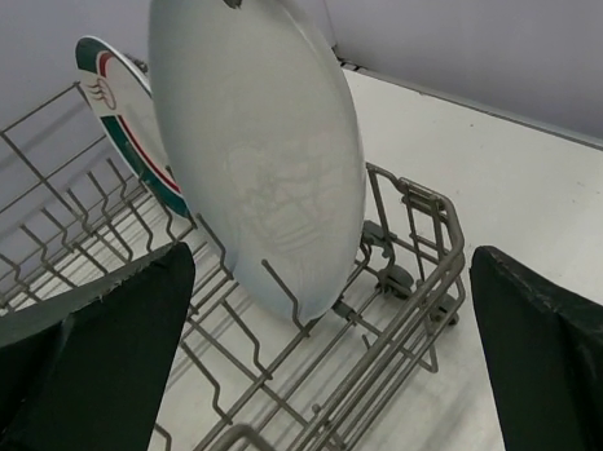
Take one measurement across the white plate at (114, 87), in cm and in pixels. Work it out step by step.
Physical size ≈ 20.2 cm
Edges: (89, 36), (178, 214)
Size in the image = √((178 - 89)² + (214 - 36)²) = 199 px
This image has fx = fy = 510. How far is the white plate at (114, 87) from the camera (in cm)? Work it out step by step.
Distance = focal length × physical size / size in the image = 510 × 20.2 / 199 = 51.8 cm
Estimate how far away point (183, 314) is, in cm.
14.5
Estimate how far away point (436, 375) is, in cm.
40.8
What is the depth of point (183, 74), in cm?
31.2
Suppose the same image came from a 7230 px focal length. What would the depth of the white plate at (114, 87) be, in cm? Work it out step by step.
Distance = focal length × physical size / size in the image = 7230 × 20.2 / 199 = 733.9 cm
